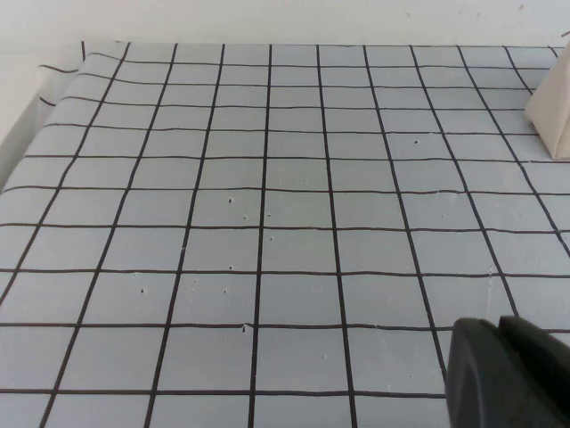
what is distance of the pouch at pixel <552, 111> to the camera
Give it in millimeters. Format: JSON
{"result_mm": 410}

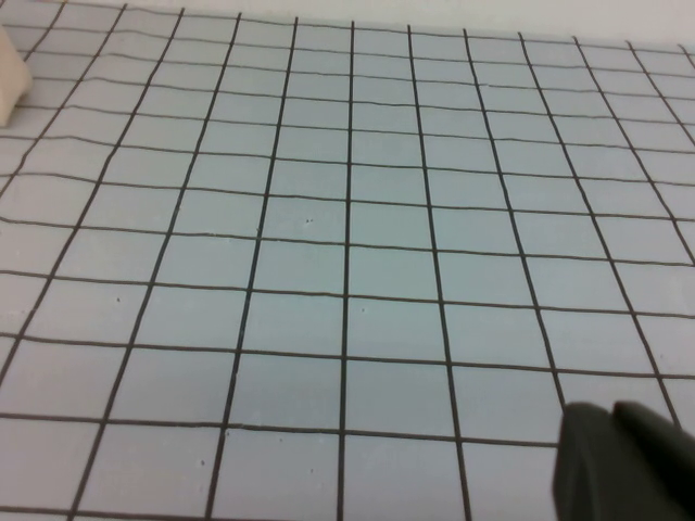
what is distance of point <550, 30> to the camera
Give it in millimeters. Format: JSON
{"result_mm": 656}

